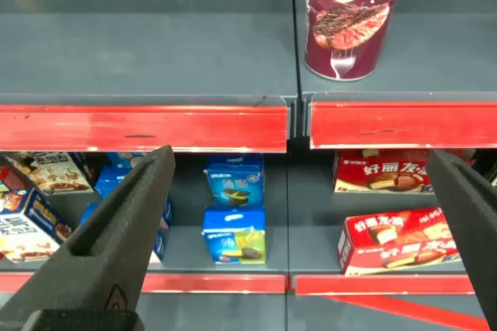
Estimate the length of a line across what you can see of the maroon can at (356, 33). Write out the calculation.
Actual size: about 5.9 cm
Edges: (307, 33), (384, 33)
Size in pixels = 384 - 307 = 77 px
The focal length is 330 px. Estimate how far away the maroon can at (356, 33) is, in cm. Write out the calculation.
Distance = focal length * actual size / size in pixels = 330 * 5.9 / 77 = 25.3 cm
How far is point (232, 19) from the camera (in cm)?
33.7
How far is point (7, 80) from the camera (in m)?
0.284
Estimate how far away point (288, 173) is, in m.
0.682
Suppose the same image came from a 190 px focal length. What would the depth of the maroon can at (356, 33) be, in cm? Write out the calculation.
Distance = focal length * actual size / size in pixels = 190 * 5.9 / 77 = 14.6 cm
